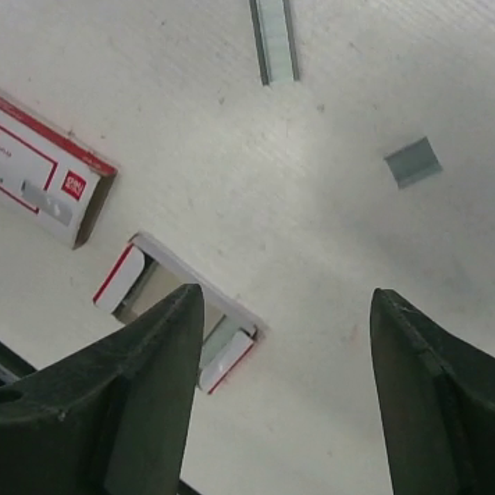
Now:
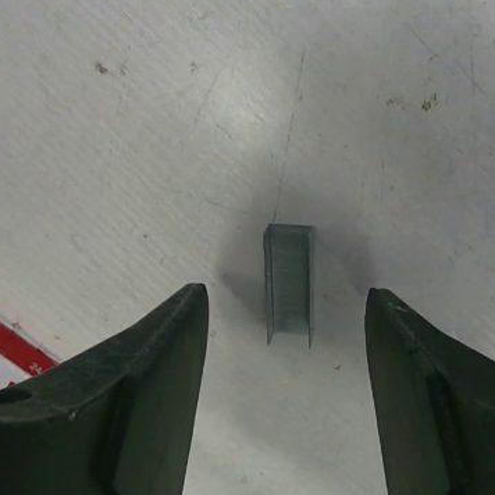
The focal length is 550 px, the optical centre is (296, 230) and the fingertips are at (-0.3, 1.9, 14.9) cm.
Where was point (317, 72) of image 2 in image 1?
out of view
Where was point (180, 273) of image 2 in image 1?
[191, 50]
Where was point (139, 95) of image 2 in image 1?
out of view
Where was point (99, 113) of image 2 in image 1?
out of view
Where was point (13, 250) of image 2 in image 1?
[66, 63]
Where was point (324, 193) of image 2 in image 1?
out of view
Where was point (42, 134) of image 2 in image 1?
out of view
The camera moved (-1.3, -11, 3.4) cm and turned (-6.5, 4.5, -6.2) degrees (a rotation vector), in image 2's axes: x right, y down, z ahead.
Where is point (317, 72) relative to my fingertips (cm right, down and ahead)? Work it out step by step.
Match in image 1: out of view, so can't triangulate
Depth by eye ≈ 13.4 cm
Right of the camera = (x - centre x) * depth / focal length = (317 - 296) * 13.4 / 550 = 0.5 cm
Down from the camera = (y - centre y) * depth / focal length = (72 - 230) * 13.4 / 550 = -3.8 cm
From the fingertips = (right, down, depth) - fingertips = (0.5, -3.8, 13.4) - (-0.3, 1.9, 14.9) = (0.8, -5.7, -1.5) cm
Would the fingertips close on that exact spot? no
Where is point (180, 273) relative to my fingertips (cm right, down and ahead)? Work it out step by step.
Match in image 1: (191, 50)
Lens distortion: small
Corrected for the turn = (191, 50) rotated by (6.5, -4.5, 6.2) degrees = (164, -40)
Parallax in y = -40 - 273 = -313 px
Pixels from centre = -40 - 230 = -270 px
Depth = (focal length * move down - pixels from centre * move ahead) / parallax = (550 * (-11) - (-270) * 3.4) / (-313) = (-6050 - (-918)) / (-313) = -5132 / (-313) = 16.4 cm
Right of the camera = (x - centre x) * depth / focal length = (180 - 296) * 16.4 / 550 = -3.5 cm
Down from the camera = (y - centre y) * depth / focal length = (273 - 230) * 16.4 / 550 = 1.3 cm
From the fingertips = (right, down, depth) - fingertips = (-3.5, 1.3, 16.4) - (-0.3, 1.9, 14.9) = (-3.2, -0.6, 1.5) cm
Would the fingertips close on that exact spot? maybe
